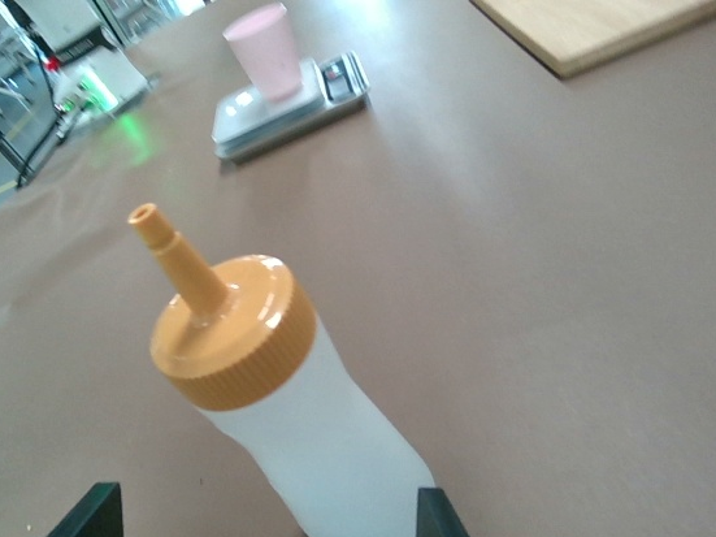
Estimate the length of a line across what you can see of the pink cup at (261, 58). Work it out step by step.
Real size ≈ 6.6 cm
Opposite edges: (244, 69), (293, 39)
Size in pixels = √((293 - 244)² + (69 - 39)²) = 57 px
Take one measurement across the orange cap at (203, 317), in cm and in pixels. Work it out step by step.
Real size ≈ 4.6 cm
Opposite edges: (174, 384), (229, 261)
Size in pixels = √((229 - 174)² + (384 - 261)²) = 135 px
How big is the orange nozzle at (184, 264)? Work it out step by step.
Real size ≈ 3.7 cm
Opposite edges: (142, 205), (217, 310)
Size in pixels = √((217 - 142)² + (310 - 205)²) = 129 px
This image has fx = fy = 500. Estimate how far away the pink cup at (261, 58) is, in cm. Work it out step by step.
Depth = focal length · real size / size in pixels = 500 · 6.6 / 57 = 57.9 cm
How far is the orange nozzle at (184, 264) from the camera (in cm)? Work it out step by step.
Depth = focal length · real size / size in pixels = 500 · 3.7 / 129 = 14.3 cm
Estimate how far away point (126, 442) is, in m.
0.371
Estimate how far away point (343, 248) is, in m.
0.422
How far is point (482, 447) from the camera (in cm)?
25.8
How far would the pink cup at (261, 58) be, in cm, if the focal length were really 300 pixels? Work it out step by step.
Depth = focal length · real size / size in pixels = 300 · 6.6 / 57 = 34.7 cm
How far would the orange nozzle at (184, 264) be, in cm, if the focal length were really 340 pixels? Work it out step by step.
Depth = focal length · real size / size in pixels = 340 · 3.7 / 129 = 9.8 cm
